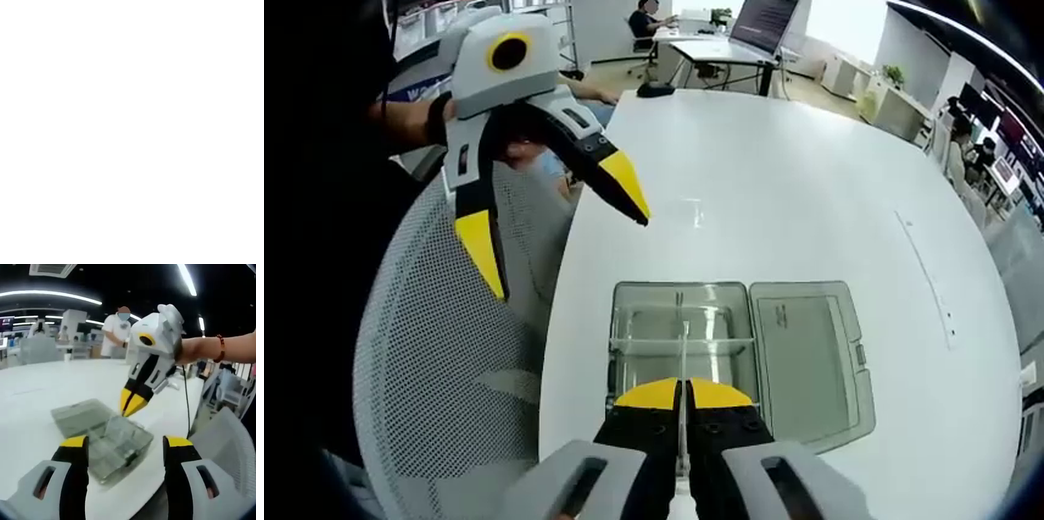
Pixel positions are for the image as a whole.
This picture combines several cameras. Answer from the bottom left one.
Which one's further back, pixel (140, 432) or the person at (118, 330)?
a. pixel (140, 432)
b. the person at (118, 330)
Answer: b
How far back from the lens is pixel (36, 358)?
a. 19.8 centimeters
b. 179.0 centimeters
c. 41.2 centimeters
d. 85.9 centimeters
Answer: d
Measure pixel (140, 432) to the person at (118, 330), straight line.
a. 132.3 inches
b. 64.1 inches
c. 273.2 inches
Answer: b
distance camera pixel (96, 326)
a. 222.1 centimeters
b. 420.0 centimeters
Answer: b
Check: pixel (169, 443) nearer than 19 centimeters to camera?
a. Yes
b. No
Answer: a
